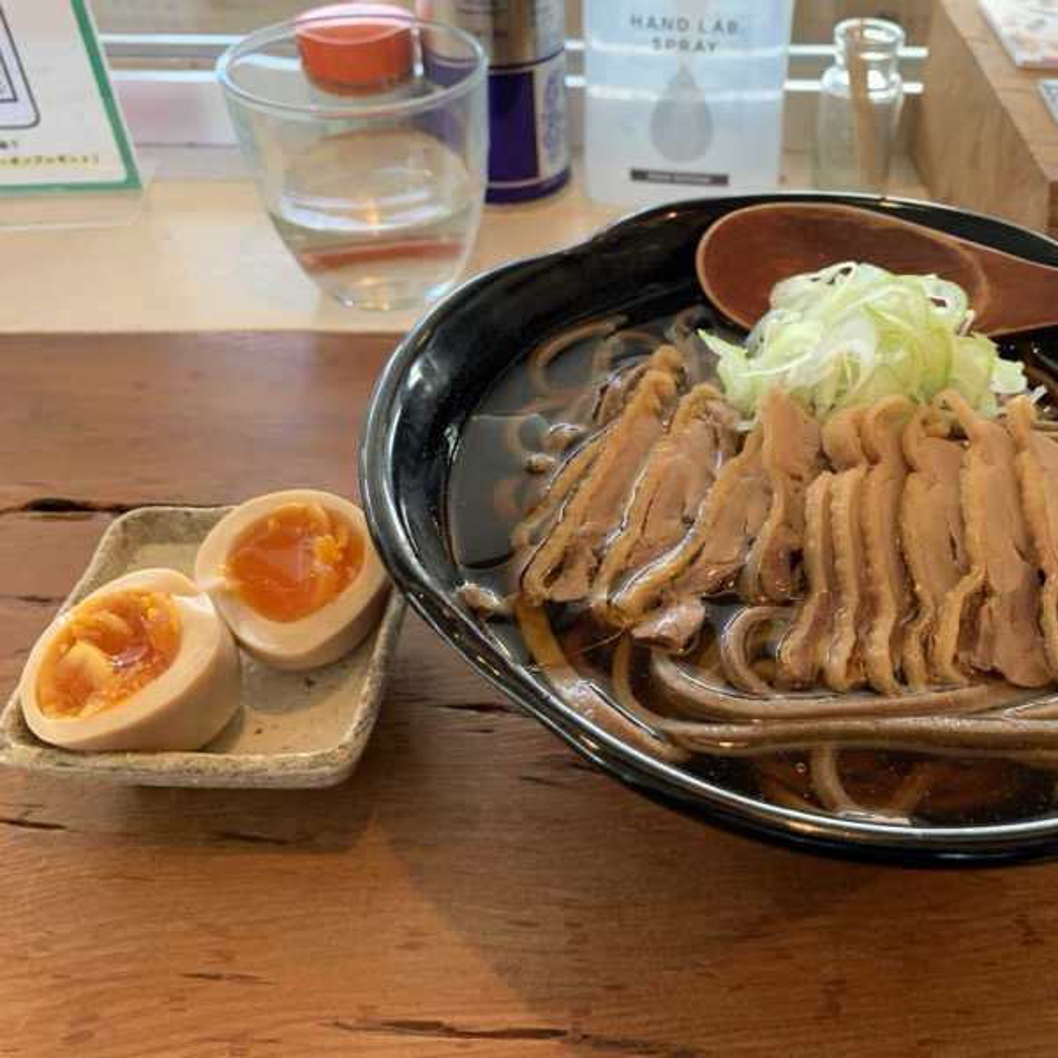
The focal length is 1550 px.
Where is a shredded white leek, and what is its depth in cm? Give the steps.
Position in the image: (864, 342)
Edges: (706, 342), (1020, 364)
Apparent size = sqrt((1020 - 706)**2 + (364 - 342)**2) = 315 px
Physical size ~ 7.4 cm
Depth = focal length * physical size / apparent size = 1550 * 7.4 / 315 = 36.4 cm
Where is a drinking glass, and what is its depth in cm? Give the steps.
Position in the image: (364, 147)
Edges: (311, 13), (427, 298)
Apparent size = sqrt((427 - 311)**2 + (298 - 13)**2) = 308 px
Physical size ~ 9.2 cm
Depth = focal length * physical size / apparent size = 1550 * 9.2 / 308 = 46.3 cm
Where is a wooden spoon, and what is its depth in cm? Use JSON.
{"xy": [1007, 277], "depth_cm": 38.7}
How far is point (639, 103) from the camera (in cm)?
51.4
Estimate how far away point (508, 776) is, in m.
0.333
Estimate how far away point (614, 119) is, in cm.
51.9
